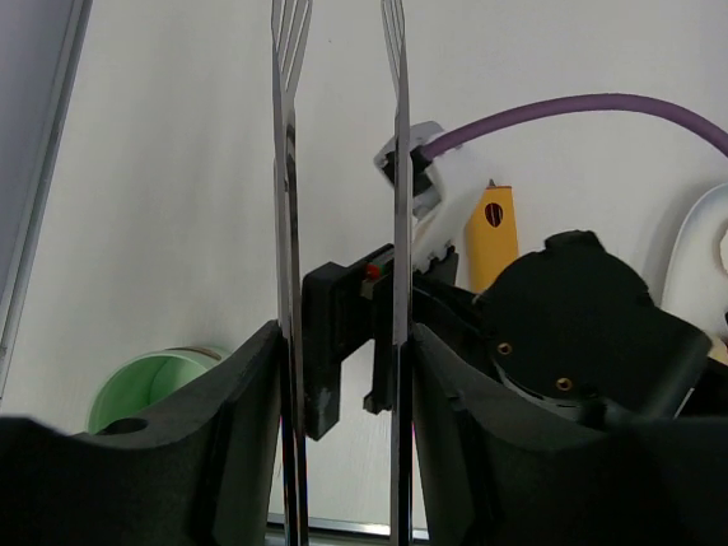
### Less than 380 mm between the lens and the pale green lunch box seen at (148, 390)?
no

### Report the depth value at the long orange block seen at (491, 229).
532 mm

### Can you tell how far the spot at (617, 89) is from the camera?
598 mm

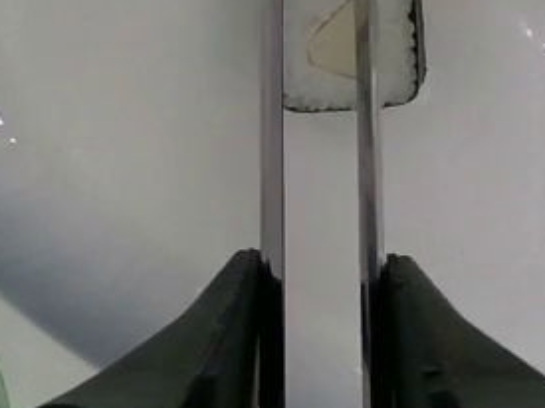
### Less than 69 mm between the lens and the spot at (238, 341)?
no

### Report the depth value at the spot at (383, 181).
239 mm

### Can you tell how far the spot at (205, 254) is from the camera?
255 mm

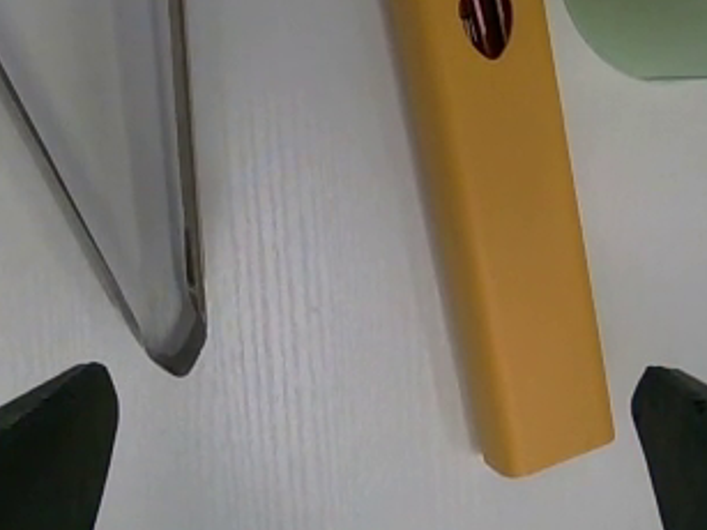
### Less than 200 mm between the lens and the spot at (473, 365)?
no

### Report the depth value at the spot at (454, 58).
306 mm

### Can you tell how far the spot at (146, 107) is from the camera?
303 mm

